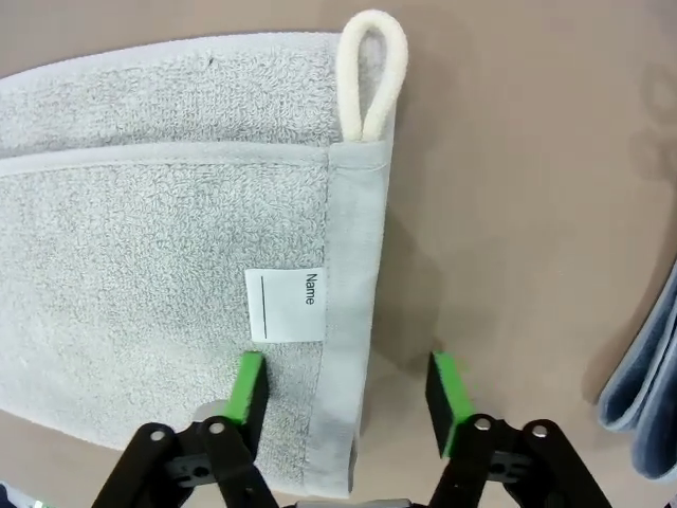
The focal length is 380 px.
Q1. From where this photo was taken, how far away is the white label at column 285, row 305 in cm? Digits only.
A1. 13

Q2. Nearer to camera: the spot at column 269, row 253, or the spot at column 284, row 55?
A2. spot at column 284, row 55

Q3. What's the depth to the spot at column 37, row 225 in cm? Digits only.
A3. 12

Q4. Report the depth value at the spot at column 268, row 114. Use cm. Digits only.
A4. 11

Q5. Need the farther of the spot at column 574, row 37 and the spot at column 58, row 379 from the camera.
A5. spot at column 58, row 379

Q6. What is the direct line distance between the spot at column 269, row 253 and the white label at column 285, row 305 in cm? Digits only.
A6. 2

